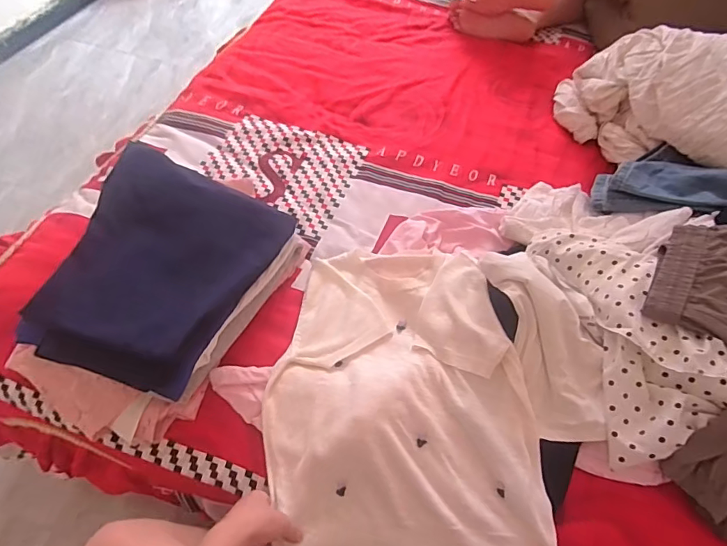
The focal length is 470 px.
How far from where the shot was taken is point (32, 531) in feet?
3.457

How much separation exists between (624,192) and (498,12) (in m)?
0.701

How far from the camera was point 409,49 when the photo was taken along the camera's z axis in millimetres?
1255

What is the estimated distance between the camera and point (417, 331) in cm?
74.5

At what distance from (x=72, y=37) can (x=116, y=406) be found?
2159 millimetres

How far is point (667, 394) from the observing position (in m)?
0.599

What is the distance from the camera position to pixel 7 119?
1900 millimetres

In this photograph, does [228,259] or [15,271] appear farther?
[15,271]

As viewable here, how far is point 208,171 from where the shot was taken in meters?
0.981

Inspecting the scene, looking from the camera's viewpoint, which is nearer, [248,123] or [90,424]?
[90,424]

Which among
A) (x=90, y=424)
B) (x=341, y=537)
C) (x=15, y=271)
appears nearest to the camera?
(x=341, y=537)

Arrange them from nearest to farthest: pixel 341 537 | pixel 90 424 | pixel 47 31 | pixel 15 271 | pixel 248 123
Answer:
pixel 341 537 < pixel 90 424 < pixel 15 271 < pixel 248 123 < pixel 47 31

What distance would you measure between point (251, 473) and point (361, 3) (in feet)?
4.234

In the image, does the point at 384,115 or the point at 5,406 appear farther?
the point at 384,115

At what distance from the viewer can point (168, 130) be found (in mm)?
1063

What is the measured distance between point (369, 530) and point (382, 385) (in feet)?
0.643

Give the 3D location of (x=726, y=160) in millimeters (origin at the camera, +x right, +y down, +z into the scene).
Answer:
(683, -210, 844)

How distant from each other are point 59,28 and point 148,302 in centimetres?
223.3

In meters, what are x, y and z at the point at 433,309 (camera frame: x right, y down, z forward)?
(0.113, 0.059, 0.739)

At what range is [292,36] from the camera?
126.6cm

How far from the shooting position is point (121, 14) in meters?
2.335

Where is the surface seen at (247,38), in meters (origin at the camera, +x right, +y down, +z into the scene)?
(-0.297, -0.608, 1.273)

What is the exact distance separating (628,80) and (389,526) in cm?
98.6
